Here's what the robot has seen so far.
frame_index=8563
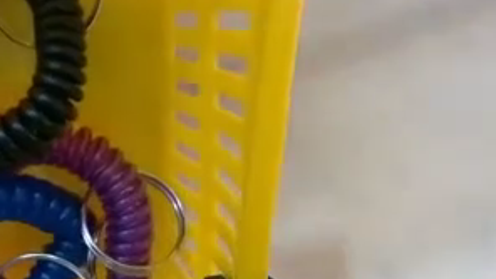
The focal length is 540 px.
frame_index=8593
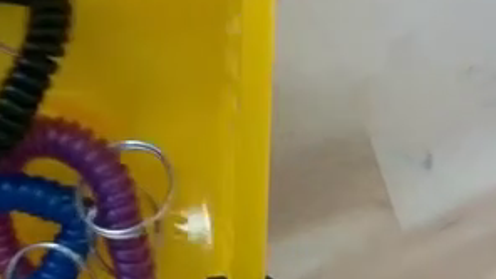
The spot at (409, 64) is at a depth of 18.3 centimeters.
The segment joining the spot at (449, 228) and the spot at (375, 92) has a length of 5.8 centimeters.
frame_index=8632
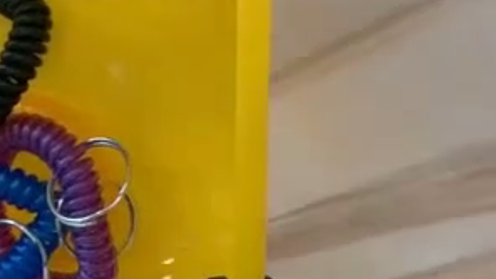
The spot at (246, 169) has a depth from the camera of 8.4 centimeters.
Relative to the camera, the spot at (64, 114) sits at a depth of 16.5 centimeters.
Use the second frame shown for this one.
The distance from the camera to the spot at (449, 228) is 19.8 centimeters.
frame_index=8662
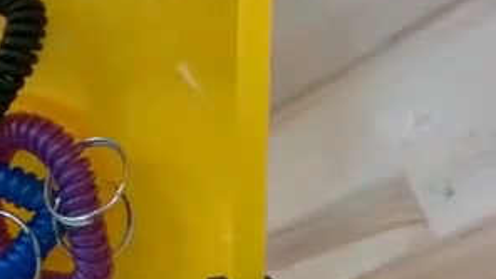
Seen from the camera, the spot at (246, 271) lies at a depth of 8.9 centimeters.
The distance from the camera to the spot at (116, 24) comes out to 16.2 centimeters.
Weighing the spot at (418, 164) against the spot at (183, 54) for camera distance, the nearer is the spot at (183, 54).
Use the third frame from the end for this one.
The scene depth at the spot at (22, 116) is 13.1 centimeters.
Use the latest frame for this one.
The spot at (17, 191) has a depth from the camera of 14.1 centimeters.
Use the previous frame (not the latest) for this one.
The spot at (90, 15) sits 15.9 centimeters from the camera.
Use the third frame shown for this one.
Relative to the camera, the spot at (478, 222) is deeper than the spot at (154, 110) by 6.3 centimeters.
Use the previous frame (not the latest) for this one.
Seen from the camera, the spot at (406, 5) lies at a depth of 21.7 centimeters.
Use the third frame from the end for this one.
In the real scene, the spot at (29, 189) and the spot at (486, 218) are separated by 15.6 centimeters, point to point.
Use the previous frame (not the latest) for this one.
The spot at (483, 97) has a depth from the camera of 21.6 centimeters.
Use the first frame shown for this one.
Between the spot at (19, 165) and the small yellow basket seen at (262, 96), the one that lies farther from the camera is the spot at (19, 165).
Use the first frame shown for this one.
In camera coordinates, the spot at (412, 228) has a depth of 18.4 centimeters.
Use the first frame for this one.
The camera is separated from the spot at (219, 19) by 11.0 centimeters.
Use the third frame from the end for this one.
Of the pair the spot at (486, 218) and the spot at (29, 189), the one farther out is the spot at (486, 218).
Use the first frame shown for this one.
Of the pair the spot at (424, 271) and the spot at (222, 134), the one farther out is the spot at (424, 271).
